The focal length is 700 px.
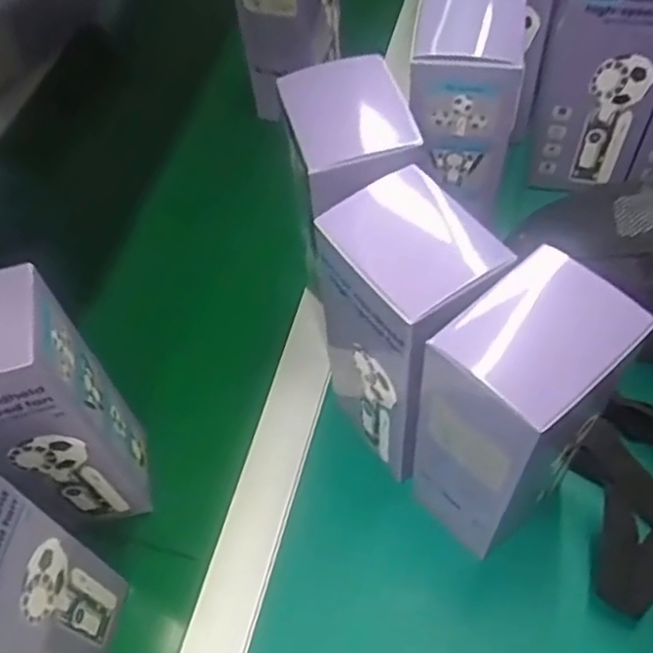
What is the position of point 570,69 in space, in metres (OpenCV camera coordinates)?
(0.173, -0.181, 0.514)

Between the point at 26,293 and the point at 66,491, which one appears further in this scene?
the point at 66,491

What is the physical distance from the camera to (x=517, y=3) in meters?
0.516

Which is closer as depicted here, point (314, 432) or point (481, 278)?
point (481, 278)

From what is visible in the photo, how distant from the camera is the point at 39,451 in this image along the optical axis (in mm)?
382

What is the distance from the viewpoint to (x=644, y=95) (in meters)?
0.524

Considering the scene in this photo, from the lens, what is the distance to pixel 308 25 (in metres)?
0.608

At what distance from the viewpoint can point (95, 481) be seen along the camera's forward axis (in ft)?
1.393

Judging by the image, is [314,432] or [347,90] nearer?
[347,90]

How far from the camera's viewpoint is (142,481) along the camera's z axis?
1.528ft

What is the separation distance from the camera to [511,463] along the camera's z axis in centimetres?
31.7

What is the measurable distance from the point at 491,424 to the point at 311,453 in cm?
20.0

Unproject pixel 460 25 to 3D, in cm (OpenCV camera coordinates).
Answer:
(9.9, -22.1, 53.9)

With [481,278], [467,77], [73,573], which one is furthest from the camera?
[467,77]

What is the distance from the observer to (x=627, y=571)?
435 millimetres

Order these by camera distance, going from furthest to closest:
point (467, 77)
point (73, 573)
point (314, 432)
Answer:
point (314, 432) → point (467, 77) → point (73, 573)

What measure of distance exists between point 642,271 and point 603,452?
0.120 meters

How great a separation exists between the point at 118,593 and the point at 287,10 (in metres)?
0.468

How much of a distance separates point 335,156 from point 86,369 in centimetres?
20.6

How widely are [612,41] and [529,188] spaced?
0.144 metres

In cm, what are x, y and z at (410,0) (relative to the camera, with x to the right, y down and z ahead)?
(8.2, -31.7, 71.4)

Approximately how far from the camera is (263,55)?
2.111 ft

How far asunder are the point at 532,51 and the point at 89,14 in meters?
0.492
